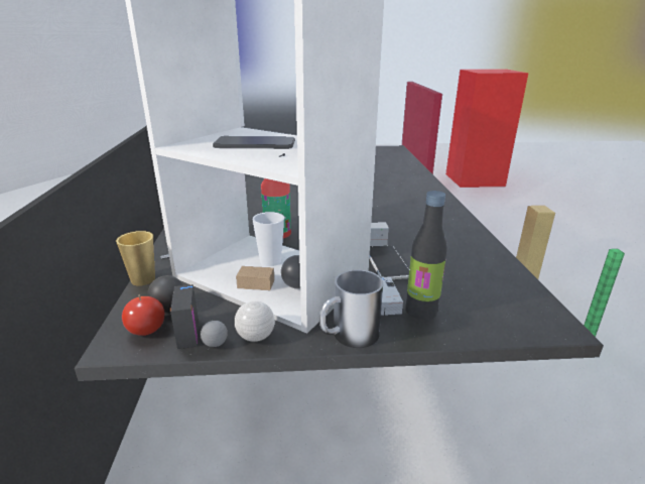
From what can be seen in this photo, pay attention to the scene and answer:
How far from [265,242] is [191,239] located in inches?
6.28

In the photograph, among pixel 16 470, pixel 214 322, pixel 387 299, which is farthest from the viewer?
pixel 16 470

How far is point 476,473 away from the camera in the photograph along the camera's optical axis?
1343mm

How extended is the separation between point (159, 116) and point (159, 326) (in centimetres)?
37.4

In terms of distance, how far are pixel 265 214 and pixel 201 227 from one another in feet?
0.466

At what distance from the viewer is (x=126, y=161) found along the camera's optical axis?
1.546 metres

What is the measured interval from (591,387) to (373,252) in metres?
1.258

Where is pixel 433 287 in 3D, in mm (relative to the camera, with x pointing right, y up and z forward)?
(195, -80, 756)

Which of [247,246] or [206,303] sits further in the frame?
[247,246]

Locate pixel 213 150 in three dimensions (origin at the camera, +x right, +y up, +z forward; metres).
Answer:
(-0.196, 0.163, 0.773)

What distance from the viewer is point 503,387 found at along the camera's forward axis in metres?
1.667

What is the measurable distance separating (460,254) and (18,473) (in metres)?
1.074

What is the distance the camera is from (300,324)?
29.62 inches

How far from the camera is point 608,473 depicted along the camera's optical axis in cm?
134.5

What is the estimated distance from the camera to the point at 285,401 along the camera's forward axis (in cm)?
159.9

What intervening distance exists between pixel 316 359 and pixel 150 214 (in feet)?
4.388

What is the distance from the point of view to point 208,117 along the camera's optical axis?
87.6 centimetres

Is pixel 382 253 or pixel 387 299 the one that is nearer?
pixel 387 299

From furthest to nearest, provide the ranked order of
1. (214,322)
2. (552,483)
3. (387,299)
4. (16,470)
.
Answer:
(552,483) > (16,470) > (387,299) > (214,322)

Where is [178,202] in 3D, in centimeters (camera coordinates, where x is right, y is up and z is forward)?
(-28.8, 8.0, 86.5)

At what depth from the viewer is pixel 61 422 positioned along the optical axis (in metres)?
1.082

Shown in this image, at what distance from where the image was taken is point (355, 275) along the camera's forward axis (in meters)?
0.740

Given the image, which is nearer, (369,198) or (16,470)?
(369,198)
